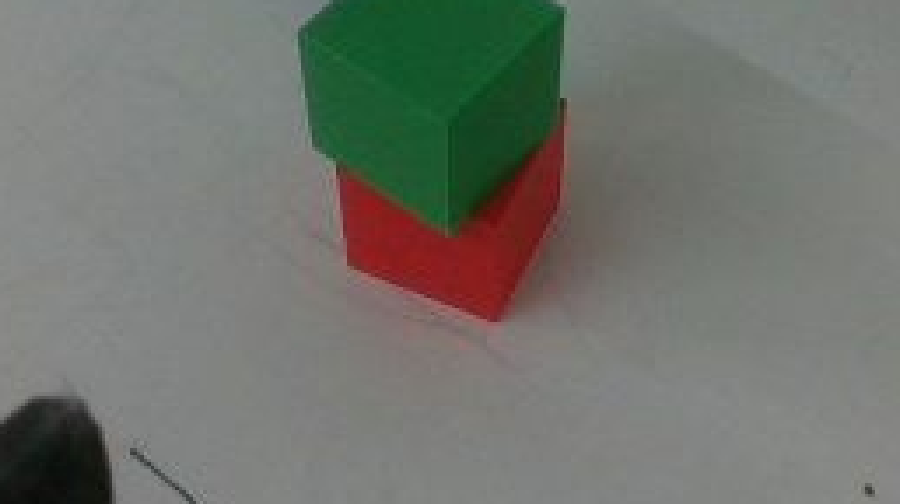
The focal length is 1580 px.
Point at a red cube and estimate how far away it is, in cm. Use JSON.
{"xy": [457, 264], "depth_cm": 46.1}
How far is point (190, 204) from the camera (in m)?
0.49
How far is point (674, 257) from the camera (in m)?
0.49
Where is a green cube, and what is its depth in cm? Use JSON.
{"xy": [432, 47], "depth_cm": 41.3}
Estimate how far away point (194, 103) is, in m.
0.52
